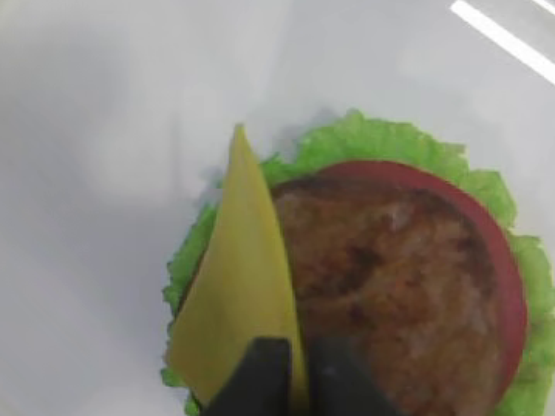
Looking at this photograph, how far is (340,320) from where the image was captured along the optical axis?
0.671 feet

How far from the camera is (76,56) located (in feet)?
0.88

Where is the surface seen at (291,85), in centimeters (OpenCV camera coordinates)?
(0.5, -4.0, 25.1)

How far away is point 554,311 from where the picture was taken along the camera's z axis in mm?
232

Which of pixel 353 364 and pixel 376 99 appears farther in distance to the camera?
pixel 376 99

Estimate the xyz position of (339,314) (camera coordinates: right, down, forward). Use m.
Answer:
(0.017, 0.029, 0.204)

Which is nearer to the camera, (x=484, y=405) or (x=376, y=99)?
(x=484, y=405)

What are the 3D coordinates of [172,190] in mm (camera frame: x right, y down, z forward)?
(-36, -6, 262)

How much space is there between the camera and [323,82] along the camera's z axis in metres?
0.25

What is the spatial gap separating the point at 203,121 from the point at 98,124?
3.8 cm

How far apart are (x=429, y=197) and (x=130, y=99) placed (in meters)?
0.12

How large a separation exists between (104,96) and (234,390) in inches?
7.45

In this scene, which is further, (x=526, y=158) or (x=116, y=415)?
(x=116, y=415)

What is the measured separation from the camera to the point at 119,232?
266 millimetres

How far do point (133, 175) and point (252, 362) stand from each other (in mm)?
168

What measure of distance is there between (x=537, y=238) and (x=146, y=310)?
133 mm

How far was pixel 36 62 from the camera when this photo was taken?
273 millimetres

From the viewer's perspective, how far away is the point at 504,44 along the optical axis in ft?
0.77

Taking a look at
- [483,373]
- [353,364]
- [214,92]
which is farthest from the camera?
[214,92]

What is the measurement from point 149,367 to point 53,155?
82 mm

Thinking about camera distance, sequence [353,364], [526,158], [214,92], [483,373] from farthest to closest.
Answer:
[214,92]
[526,158]
[483,373]
[353,364]

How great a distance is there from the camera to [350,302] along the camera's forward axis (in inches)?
8.01

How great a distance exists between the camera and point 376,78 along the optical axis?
24.5 cm
